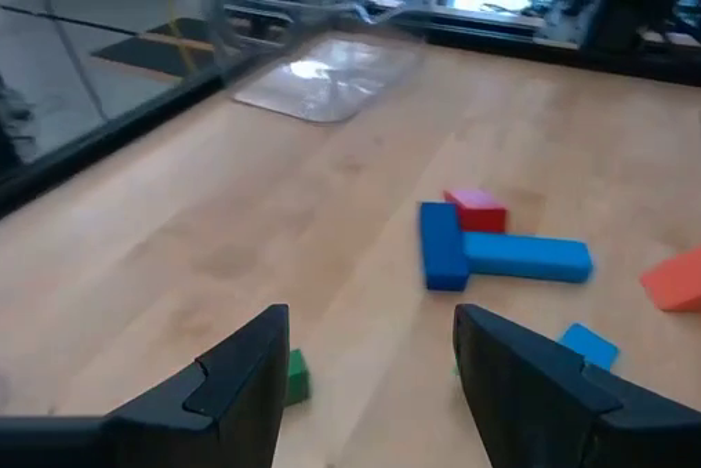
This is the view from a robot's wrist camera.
Q1. If you spun the picture half a turn, which of the green block near column 300, row 374 or the blue block near column 536, row 257 would sit higher in the frame?
A1. The green block

Q2. Looking at this photo, which side of the green block near column 300, row 374 holds the blue block near column 536, row 257, right or left?
A2. Right

Q3. If you spun the picture half a turn, which of the green block near column 300, row 374 or the blue block near column 536, row 257 would sit lower in the frame?
A3. The blue block

Q4. Suppose a light puff of air blows the blue block near column 536, row 257 slightly toward the camera's right. Do the blue block near column 536, row 257 and the green block near column 300, row 374 end up closer together or further apart?
A4. Further apart

